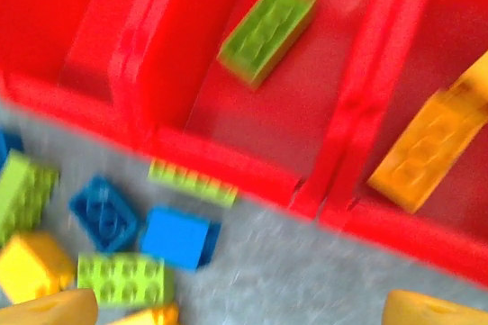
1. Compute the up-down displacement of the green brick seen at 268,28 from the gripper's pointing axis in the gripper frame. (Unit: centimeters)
5.8 cm up
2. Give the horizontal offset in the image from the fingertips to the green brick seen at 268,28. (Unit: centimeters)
1.8 cm right
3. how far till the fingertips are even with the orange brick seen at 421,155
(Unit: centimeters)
11.7 cm
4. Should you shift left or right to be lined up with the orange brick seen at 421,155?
right
